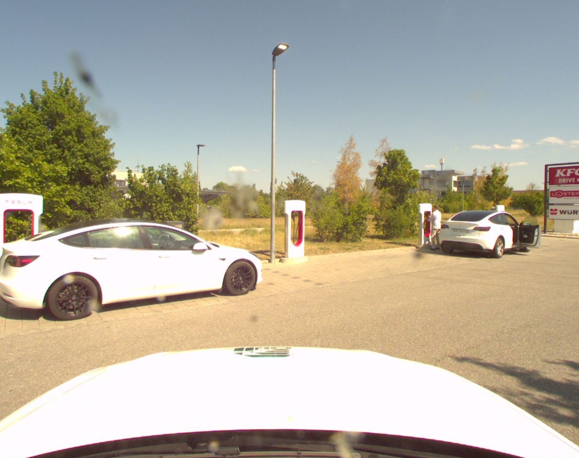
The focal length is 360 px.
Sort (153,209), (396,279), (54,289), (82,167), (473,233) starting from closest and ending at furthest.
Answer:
(54,289)
(396,279)
(153,209)
(82,167)
(473,233)

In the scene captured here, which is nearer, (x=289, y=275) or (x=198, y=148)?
(x=289, y=275)

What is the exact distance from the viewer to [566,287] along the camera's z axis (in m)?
7.98

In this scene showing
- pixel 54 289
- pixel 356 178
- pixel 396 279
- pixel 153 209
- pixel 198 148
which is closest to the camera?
pixel 54 289

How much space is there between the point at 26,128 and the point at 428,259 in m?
13.9

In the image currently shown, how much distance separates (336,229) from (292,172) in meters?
27.3

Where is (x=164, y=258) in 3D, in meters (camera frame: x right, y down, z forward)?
(-2.13, 0.49, 5.91)

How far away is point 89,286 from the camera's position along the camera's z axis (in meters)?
5.20

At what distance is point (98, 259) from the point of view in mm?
5289

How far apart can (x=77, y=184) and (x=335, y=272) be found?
8677 millimetres

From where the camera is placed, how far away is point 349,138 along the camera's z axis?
4028 centimetres

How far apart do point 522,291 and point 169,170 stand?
9537 mm

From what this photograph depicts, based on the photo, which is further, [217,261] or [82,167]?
[82,167]

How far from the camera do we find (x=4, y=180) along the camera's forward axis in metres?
7.90

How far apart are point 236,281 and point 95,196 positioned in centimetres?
738

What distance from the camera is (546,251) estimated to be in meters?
15.3

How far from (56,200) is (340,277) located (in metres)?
7.63

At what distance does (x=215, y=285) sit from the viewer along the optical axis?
6638 millimetres

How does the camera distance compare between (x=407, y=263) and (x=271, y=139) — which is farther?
(x=407, y=263)

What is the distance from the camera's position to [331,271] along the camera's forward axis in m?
9.63

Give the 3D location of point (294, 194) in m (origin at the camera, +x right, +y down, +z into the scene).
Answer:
(0.37, -4.18, 44.28)

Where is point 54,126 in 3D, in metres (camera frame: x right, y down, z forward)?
(-7.22, -3.10, 10.26)

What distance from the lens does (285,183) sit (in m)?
41.0
